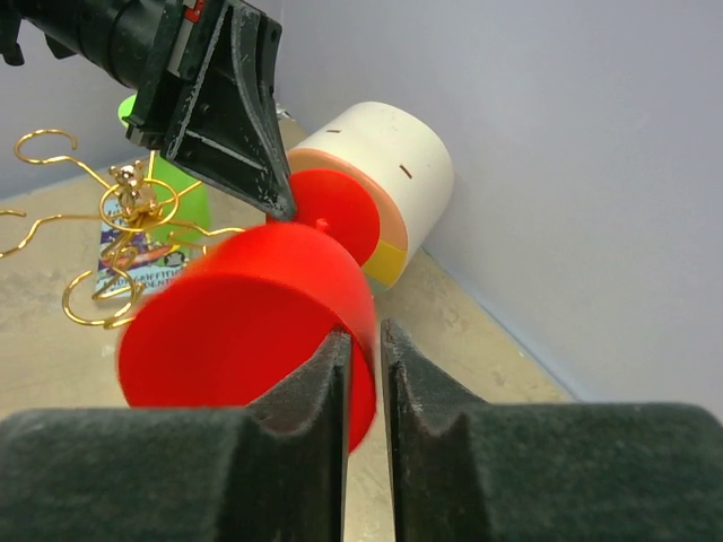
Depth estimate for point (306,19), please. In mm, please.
~824 mm
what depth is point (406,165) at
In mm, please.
~585 mm
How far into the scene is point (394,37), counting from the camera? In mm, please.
~693 mm
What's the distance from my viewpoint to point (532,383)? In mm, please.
~714 mm
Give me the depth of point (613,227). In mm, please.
~566 mm
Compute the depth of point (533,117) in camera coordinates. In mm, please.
~583 mm
